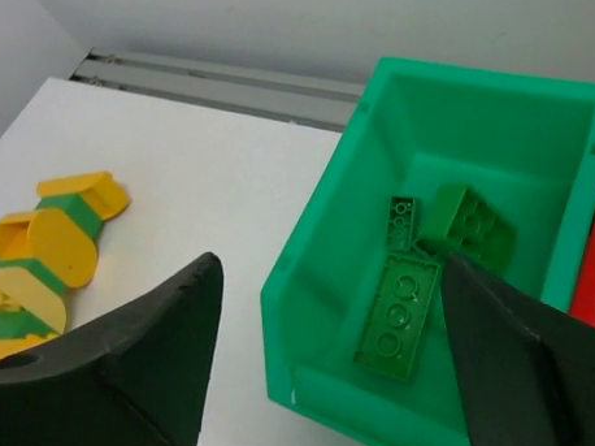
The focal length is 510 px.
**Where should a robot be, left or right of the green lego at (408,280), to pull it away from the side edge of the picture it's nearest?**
Left.

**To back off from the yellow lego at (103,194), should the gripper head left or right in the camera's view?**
Right.

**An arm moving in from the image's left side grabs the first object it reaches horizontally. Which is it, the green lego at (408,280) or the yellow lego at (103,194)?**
The yellow lego.

